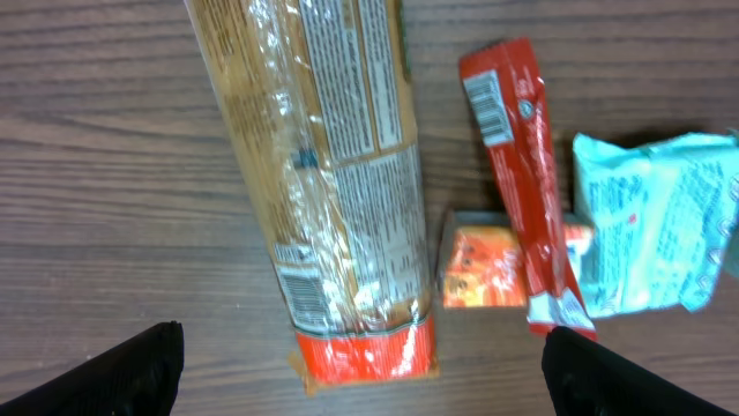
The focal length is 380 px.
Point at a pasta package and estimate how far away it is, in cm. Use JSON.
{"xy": [308, 71], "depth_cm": 13.9}
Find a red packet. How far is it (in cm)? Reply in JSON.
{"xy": [499, 71], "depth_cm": 16.2}
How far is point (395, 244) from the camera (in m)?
0.18
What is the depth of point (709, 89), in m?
0.19
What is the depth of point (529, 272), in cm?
18.4
